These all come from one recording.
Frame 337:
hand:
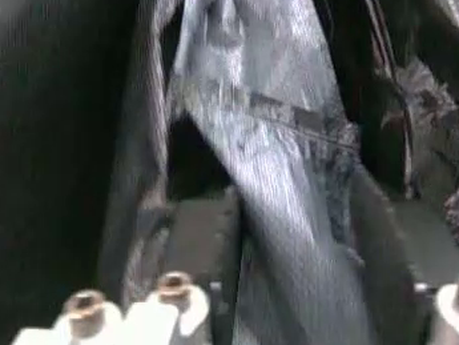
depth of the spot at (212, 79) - 11.8 cm
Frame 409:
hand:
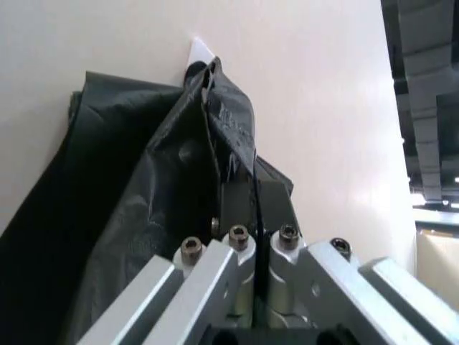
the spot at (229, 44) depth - 39.6 cm
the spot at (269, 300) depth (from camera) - 9.7 cm
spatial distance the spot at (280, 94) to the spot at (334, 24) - 44.3 cm
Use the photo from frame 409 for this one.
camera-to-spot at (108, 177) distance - 19.6 cm
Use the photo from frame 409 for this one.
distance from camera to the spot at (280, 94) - 52.6 cm
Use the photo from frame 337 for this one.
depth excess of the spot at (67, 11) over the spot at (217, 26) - 2.4 cm
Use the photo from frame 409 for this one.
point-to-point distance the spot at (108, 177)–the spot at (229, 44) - 28.0 cm
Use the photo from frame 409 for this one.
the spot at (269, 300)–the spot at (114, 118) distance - 17.1 cm
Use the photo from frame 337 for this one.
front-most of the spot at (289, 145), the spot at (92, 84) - the spot at (289, 145)
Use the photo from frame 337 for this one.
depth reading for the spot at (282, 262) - 10.7 cm
